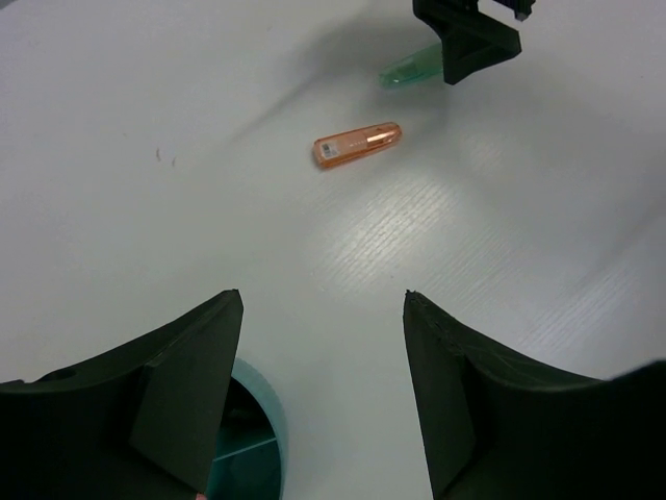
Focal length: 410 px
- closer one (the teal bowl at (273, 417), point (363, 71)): teal bowl at (273, 417)
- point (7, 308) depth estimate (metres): 0.349
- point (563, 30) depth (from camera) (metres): 0.422
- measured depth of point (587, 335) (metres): 0.371
